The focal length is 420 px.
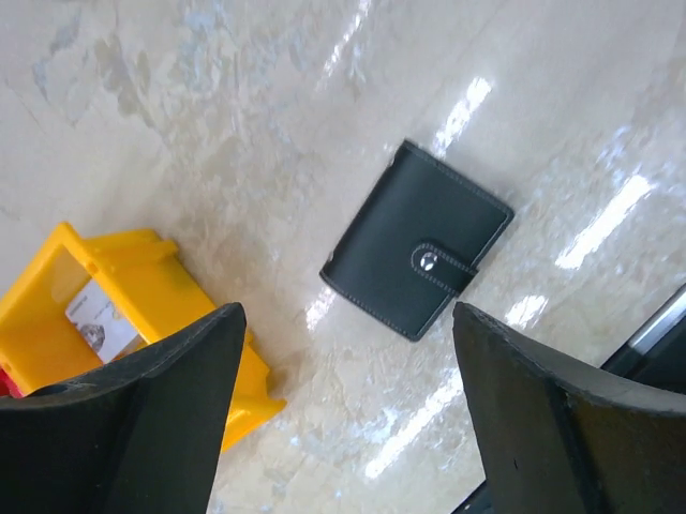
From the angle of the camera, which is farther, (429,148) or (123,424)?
(429,148)

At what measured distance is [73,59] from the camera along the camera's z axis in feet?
1.027

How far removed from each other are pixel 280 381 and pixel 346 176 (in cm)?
16.3

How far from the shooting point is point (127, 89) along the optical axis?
1.003 ft

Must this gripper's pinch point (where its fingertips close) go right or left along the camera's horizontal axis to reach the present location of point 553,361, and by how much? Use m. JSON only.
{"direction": "right", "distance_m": 0.046}

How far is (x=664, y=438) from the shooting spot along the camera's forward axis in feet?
0.164

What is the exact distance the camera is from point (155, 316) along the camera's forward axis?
0.843 feet

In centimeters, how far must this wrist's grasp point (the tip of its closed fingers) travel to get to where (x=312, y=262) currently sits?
14.9

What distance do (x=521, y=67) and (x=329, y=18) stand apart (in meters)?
0.120

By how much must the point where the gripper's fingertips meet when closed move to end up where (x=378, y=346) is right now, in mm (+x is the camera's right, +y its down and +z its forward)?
(21, 40, 146)

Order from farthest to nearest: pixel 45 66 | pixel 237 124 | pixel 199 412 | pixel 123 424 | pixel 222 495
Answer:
1. pixel 222 495
2. pixel 45 66
3. pixel 237 124
4. pixel 199 412
5. pixel 123 424

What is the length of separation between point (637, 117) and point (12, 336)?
16.45 inches

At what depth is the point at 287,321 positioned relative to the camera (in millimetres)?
309

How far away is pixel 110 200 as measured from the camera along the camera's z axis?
1.078 ft

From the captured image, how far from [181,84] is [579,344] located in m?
0.317

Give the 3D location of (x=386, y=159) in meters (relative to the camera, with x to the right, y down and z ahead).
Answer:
(0.022, -0.066, 0.268)

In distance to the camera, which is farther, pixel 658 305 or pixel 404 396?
pixel 404 396

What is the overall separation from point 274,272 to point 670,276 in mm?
247

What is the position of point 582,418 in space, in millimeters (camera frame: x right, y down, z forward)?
(37, 25, 67)

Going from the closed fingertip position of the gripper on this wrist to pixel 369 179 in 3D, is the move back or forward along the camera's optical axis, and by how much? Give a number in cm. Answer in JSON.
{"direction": "forward", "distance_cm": 12.4}

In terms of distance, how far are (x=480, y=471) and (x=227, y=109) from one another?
0.308 m

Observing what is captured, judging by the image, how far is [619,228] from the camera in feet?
0.794

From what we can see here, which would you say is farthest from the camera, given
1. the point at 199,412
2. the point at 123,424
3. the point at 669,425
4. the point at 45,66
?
the point at 45,66

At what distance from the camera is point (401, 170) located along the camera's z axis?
0.249 metres

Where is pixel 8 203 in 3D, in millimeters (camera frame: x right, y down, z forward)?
(-294, -51, 357)

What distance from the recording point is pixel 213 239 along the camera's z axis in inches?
12.25
